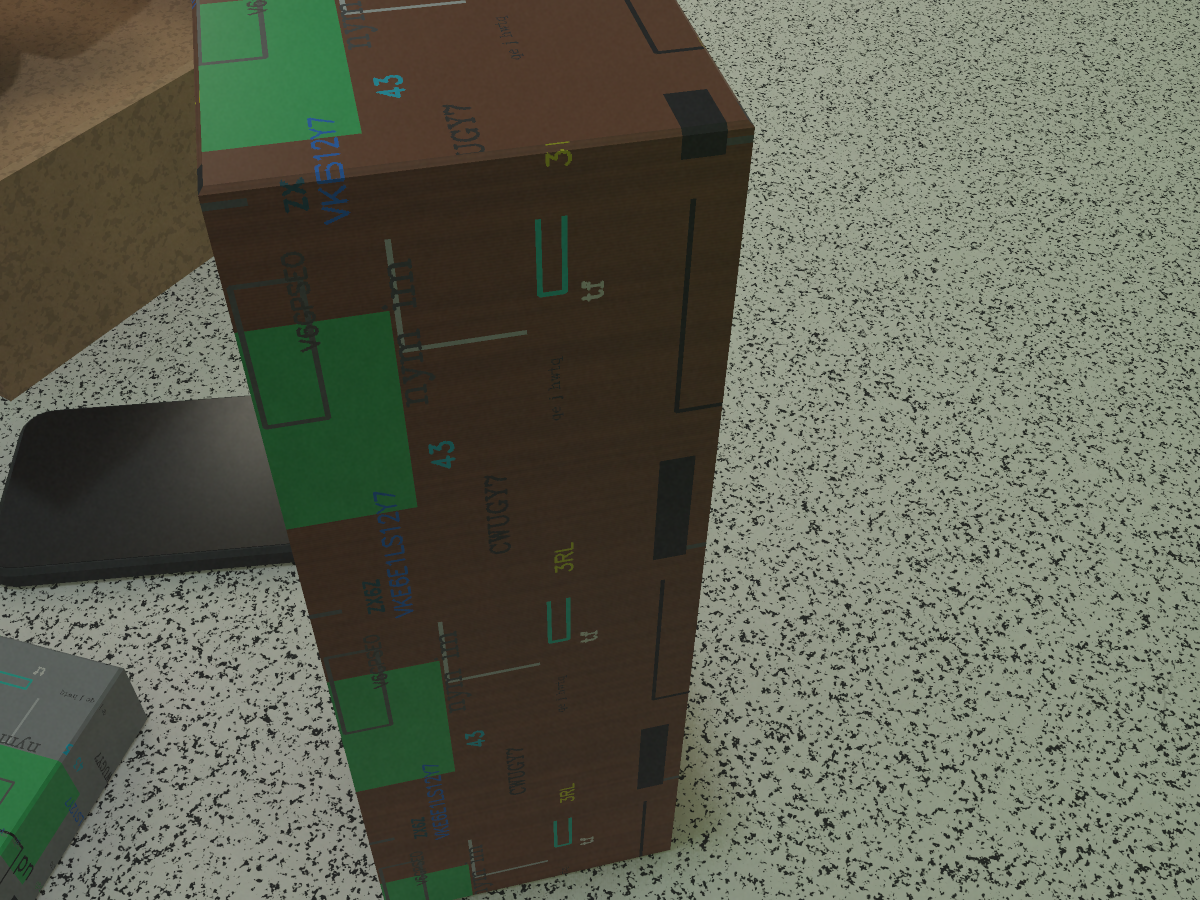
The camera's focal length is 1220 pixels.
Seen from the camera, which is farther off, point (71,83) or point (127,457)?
point (71,83)
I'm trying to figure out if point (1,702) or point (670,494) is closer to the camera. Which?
point (670,494)
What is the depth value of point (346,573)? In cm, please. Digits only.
20.6
